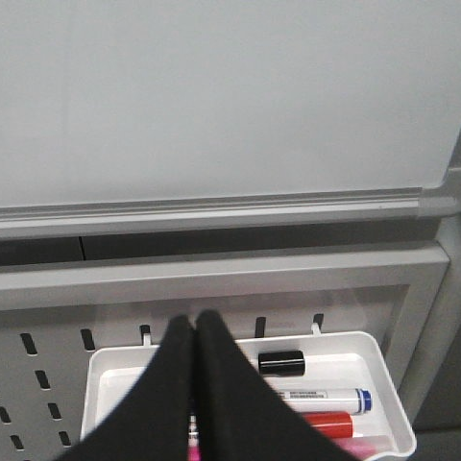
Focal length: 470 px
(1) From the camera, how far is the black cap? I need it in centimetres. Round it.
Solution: around 33 cm
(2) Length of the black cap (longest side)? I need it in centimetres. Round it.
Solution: around 3 cm
